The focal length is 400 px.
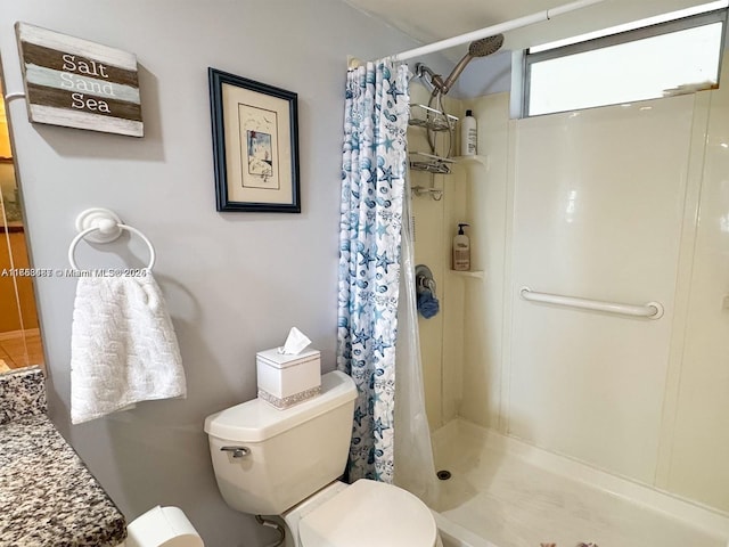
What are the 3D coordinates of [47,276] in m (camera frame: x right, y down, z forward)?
(-0.76, 0.01, 0.95)

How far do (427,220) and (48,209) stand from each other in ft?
5.16

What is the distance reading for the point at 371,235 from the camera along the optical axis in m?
1.55

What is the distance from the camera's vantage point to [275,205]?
1370 millimetres

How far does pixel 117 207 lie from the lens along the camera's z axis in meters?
1.04

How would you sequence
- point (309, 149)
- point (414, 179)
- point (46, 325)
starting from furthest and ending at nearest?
point (414, 179)
point (309, 149)
point (46, 325)

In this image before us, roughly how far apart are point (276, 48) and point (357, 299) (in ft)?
3.05

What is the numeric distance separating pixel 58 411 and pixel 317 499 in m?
0.81

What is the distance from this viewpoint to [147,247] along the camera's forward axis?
3.61ft

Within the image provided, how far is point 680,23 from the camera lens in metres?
1.67

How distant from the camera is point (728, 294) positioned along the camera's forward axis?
1.57 m

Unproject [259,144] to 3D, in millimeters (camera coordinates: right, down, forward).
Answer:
(-348, -427, 1309)

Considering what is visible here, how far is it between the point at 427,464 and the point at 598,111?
5.75 ft

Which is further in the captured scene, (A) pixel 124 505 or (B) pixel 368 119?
(B) pixel 368 119

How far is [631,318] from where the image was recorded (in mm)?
1798

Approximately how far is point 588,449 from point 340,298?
59.1 inches

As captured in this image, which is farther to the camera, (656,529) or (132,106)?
(656,529)

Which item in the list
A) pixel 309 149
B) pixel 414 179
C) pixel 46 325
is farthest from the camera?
pixel 414 179

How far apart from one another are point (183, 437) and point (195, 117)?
0.96 meters

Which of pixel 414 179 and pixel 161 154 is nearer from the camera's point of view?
pixel 161 154

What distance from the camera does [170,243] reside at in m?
1.14

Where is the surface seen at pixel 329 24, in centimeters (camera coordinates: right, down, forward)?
(-13, -93, 148)

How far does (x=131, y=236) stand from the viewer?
1067mm
